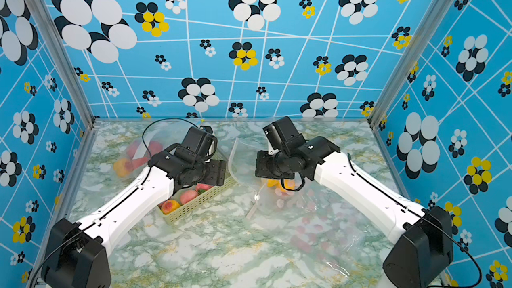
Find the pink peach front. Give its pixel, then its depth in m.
(187, 196), 0.941 m
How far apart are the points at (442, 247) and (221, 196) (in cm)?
63.4
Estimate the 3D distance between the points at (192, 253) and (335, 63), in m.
0.818
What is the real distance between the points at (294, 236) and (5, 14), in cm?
101.4
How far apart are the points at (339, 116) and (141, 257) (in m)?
0.950
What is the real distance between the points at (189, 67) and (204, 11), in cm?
21.4
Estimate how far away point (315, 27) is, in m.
0.965
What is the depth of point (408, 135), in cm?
105.8
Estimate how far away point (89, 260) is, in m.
0.418
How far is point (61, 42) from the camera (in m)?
0.987
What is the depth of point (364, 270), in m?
0.852
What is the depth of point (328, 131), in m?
1.191
